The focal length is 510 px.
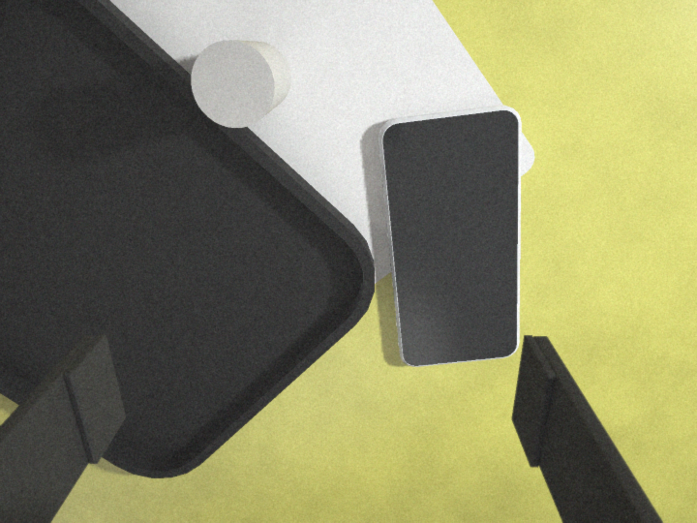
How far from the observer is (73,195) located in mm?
286

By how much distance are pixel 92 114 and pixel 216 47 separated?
4.30 inches

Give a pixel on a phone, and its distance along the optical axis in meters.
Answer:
[454, 232], 0.289 meters

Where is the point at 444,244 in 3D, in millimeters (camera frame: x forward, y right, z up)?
(292, 55, 10)

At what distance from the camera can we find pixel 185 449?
0.36 meters

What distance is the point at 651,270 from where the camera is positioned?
30.8 cm

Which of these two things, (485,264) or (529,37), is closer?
(529,37)

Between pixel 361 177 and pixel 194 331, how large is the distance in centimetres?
14.4

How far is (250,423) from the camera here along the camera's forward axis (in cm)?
35.4

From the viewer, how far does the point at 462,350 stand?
320mm

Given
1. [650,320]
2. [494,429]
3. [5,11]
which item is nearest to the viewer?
[5,11]

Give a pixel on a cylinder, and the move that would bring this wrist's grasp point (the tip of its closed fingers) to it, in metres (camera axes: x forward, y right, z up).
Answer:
[239, 81], offset (0.094, -0.037, 0.098)

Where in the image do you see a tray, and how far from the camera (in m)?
(155,238), 0.296 m

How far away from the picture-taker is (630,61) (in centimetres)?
26.2

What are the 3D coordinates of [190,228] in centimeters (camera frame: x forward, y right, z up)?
(29.4, -9.2, 1.9)

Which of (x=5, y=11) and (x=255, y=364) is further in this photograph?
(x=255, y=364)

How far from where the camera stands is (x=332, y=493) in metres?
0.38

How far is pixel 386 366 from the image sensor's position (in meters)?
0.34

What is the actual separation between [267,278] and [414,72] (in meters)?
0.14

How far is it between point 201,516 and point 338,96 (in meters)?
0.33
